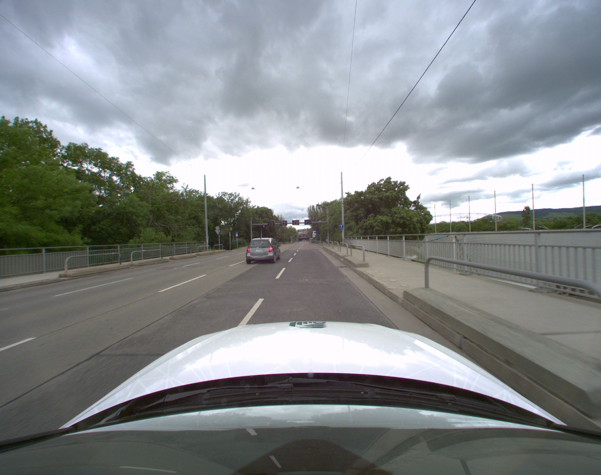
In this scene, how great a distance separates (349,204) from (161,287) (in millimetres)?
26236

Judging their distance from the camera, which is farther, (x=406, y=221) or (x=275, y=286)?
(x=406, y=221)

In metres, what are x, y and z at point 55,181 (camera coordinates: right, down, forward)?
(-14.72, -3.17, 13.29)

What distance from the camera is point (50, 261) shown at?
39.3 feet

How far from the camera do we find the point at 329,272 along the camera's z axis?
9459mm

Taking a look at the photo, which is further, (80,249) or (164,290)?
(80,249)

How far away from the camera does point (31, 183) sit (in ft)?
49.5

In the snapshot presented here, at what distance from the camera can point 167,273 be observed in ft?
35.5

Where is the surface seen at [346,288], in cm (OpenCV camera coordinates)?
(124, 152, 658)

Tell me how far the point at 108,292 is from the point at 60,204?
1114 centimetres

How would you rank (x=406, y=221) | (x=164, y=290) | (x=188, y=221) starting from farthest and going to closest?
1. (x=188, y=221)
2. (x=406, y=221)
3. (x=164, y=290)

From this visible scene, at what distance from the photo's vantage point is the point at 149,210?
23.1 meters

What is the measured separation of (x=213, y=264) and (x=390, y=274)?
1095cm

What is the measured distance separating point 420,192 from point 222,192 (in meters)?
47.1

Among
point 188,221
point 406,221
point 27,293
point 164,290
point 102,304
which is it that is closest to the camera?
point 102,304

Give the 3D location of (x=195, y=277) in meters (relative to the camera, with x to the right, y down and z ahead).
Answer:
(-4.39, 1.63, 9.05)

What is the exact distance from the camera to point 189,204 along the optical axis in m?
39.8

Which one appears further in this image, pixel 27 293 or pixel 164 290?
pixel 27 293

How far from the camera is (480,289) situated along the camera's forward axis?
519 centimetres

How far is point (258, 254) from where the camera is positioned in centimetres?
1274

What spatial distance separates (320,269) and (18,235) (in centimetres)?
1619

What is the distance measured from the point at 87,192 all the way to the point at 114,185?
51.7 feet

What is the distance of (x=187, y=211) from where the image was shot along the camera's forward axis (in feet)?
122
